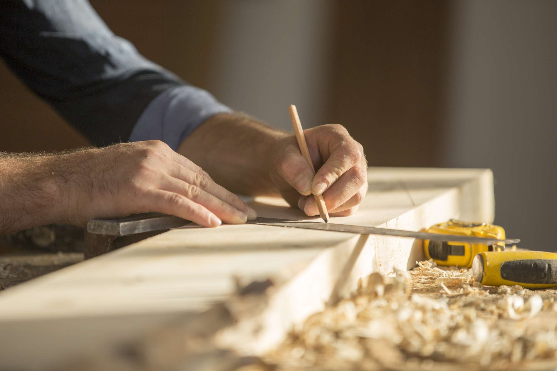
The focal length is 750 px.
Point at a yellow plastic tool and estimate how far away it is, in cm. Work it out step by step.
Pixel: (461, 248)
Opposite edges: (424, 250), (504, 233)
Size in the image = sqrt((504 - 424)^2 + (250 - 233)^2) = 82 px
Actual size: about 7.1 cm
Distance = focal length * actual size / size in the image = 750 * 7.1 / 82 = 64.9 cm
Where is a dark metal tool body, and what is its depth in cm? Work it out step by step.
Pixel: (165, 222)
Opposite edges: (88, 229), (519, 239)
Size in the image = sqrt((519 - 88)^2 + (239 - 229)^2) = 431 px
Actual size: about 35.2 cm
Distance = focal length * actual size / size in the image = 750 * 35.2 / 431 = 61.3 cm
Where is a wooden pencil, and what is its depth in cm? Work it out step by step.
Pixel: (307, 155)
Opposite edges: (290, 104), (326, 222)
Size in the image = sqrt((326 - 290)^2 + (222 - 104)^2) = 123 px
Actual size: about 11.1 cm
Distance = focal length * actual size / size in the image = 750 * 11.1 / 123 = 67.7 cm
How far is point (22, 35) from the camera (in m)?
0.912
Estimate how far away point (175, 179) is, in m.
0.618
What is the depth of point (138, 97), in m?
0.881
